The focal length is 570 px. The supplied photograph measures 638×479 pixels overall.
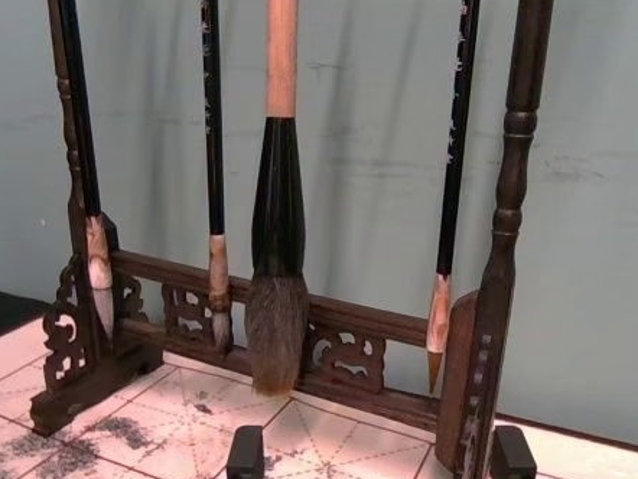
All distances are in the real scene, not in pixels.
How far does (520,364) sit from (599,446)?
68mm

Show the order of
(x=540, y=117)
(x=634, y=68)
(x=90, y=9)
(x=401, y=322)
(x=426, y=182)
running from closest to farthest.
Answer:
(x=401, y=322), (x=634, y=68), (x=540, y=117), (x=426, y=182), (x=90, y=9)

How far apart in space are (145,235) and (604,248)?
34.7cm

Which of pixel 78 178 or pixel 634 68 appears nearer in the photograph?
pixel 634 68

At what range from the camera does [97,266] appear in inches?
13.29

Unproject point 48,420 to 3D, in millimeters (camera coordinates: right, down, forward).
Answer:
(-165, 111, 351)

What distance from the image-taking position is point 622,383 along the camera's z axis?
34.2 centimetres

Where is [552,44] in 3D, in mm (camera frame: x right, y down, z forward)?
(130, -109, 314)

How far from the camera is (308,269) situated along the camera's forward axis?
41.7 cm

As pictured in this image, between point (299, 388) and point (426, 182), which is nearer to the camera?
point (299, 388)

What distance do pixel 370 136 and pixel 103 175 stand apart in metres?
0.238

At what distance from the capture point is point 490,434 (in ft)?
0.850

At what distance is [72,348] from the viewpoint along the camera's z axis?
0.364 meters

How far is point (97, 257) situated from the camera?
33.7 cm

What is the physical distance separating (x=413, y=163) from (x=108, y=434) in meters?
0.255

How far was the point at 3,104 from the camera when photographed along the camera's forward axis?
508mm

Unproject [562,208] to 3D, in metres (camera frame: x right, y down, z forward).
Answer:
(0.146, -0.019, 0.333)

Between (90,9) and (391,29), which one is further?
(90,9)

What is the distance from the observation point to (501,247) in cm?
23.9

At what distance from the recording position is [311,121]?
0.387 meters

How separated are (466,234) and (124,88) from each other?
28.1 cm

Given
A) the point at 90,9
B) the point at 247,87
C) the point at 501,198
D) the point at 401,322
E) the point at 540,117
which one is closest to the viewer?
the point at 501,198

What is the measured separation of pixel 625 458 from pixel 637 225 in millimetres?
141
